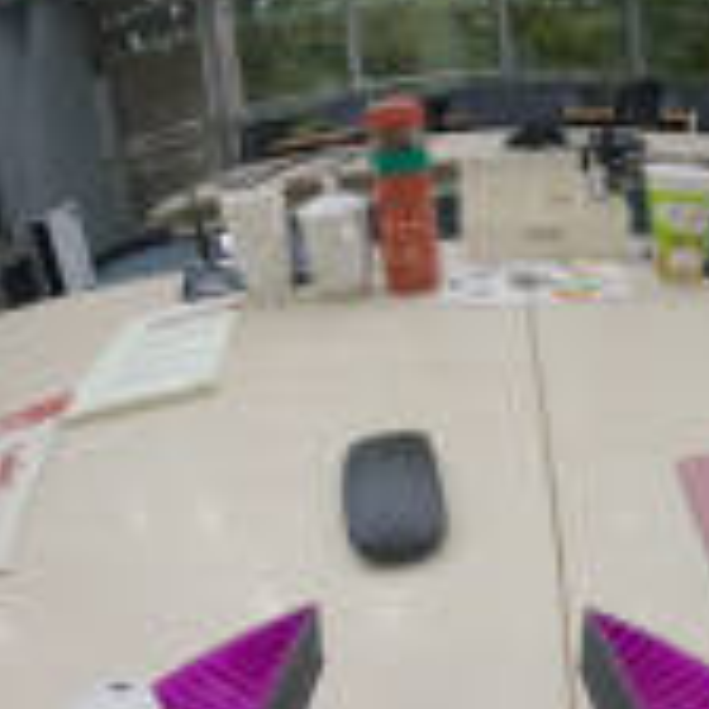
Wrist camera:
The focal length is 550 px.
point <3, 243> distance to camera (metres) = 3.85
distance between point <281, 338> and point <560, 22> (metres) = 5.33
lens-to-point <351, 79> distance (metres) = 4.90
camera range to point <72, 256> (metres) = 4.15
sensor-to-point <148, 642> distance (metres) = 0.26
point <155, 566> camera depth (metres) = 0.32
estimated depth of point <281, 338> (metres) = 0.60
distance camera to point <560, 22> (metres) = 4.37
